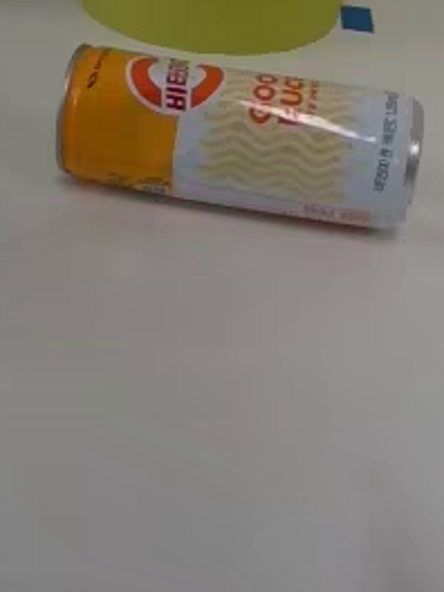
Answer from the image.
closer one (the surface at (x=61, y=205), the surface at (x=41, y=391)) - The surface at (x=41, y=391)
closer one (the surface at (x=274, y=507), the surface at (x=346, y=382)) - The surface at (x=274, y=507)
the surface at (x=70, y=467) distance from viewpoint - 0.249 meters
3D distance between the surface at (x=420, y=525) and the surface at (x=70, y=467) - 0.094 meters
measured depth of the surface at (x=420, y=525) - 0.248 meters
